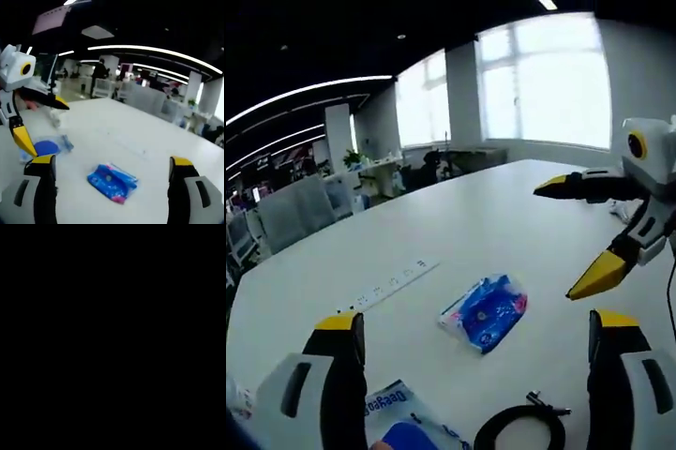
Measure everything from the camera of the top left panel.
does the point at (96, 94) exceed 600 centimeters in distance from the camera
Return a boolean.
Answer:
false
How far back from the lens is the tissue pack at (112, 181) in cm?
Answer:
23.3 centimeters
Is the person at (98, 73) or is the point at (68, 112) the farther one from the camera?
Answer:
the person at (98, 73)
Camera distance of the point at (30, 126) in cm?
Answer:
37.8 centimeters
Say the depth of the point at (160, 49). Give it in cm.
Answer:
289.9 centimeters
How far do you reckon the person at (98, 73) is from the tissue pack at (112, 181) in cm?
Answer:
356.8 centimeters
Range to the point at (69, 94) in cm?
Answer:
386.3 centimeters
